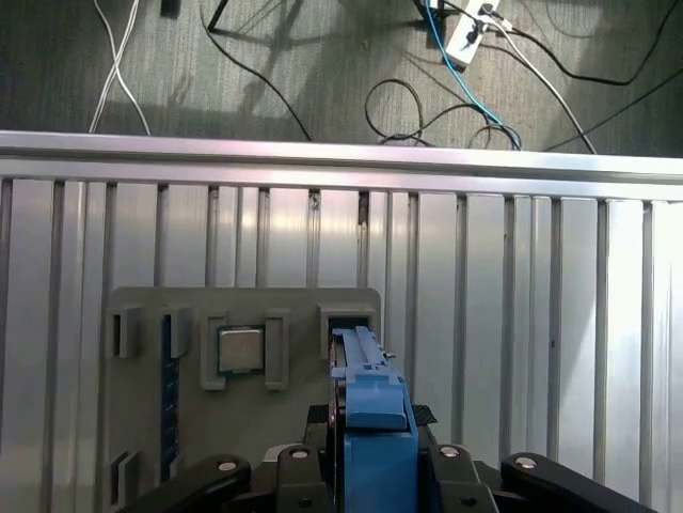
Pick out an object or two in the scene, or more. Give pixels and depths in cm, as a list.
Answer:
- small square chip [242,350]: 31.3 cm
- blue rail [374,412]: 12.4 cm

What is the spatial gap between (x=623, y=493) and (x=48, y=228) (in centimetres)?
51.1

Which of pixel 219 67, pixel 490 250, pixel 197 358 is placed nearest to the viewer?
pixel 197 358

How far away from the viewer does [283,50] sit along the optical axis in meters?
1.187

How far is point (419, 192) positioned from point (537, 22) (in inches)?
47.59

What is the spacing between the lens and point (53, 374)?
32.8cm

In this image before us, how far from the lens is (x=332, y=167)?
1.122ft

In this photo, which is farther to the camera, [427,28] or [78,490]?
[427,28]

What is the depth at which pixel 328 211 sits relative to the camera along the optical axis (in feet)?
1.116

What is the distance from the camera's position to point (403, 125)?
3.947 feet

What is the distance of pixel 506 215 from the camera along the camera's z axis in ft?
1.150

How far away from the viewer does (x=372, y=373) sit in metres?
0.141

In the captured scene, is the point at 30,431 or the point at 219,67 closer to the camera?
the point at 30,431

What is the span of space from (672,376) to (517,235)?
17.8 cm

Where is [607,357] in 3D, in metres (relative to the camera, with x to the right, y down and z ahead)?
(0.223, 0.080, 0.348)

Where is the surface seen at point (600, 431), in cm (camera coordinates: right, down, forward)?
(21.6, 14.0, 34.6)

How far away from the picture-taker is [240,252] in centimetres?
33.6

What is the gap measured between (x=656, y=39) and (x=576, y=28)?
249mm
